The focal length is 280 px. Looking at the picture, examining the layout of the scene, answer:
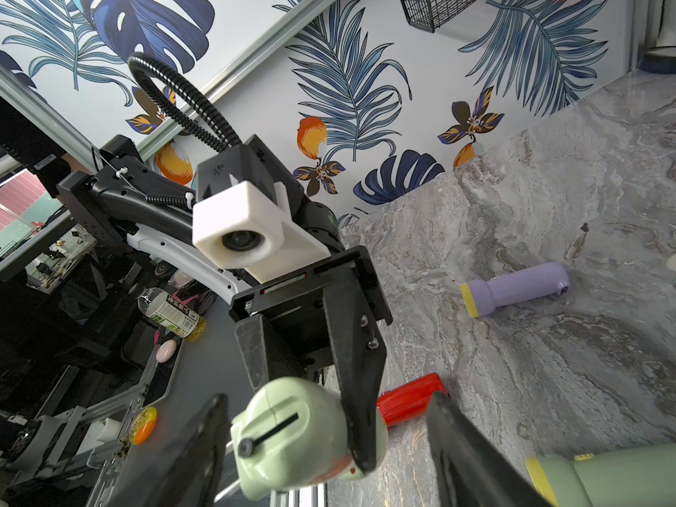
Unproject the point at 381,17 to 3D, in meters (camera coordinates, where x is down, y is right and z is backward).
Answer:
(-0.399, 0.078, -0.509)

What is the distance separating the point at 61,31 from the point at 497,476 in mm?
777

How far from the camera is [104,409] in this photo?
0.73 metres

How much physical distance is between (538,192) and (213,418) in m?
0.57

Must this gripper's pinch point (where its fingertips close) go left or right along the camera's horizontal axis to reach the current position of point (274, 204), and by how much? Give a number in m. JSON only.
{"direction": "left", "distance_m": 0.029}

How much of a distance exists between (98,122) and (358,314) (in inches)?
28.02

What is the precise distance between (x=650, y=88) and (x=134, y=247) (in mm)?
852

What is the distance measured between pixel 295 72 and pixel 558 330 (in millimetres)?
582

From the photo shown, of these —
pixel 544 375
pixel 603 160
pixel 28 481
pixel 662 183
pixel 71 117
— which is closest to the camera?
pixel 544 375

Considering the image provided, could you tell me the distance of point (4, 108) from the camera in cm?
55.6

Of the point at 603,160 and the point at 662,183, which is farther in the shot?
the point at 603,160

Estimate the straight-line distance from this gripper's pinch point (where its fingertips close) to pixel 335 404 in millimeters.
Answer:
24

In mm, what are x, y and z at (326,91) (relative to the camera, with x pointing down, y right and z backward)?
(-312, -25, -577)

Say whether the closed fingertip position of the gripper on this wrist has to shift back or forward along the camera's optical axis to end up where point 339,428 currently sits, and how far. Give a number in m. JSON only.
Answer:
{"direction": "forward", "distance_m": 0.017}

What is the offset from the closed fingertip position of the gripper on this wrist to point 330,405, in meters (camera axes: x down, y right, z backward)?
(0.008, -0.001, -0.019)

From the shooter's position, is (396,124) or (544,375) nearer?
(544,375)

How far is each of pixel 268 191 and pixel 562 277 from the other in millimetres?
382

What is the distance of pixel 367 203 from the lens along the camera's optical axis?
2.459 ft

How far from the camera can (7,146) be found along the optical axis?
584mm

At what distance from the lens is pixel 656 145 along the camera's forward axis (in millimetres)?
432

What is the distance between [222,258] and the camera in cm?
13.6

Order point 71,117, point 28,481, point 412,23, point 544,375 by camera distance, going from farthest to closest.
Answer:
point 28,481 > point 71,117 > point 412,23 > point 544,375

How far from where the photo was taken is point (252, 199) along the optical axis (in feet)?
0.42

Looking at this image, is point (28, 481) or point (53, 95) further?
point (28, 481)

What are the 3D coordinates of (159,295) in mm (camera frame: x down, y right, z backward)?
(93, -431, -669)

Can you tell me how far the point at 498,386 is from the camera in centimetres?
34.8

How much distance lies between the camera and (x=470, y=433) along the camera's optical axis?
3.05 inches
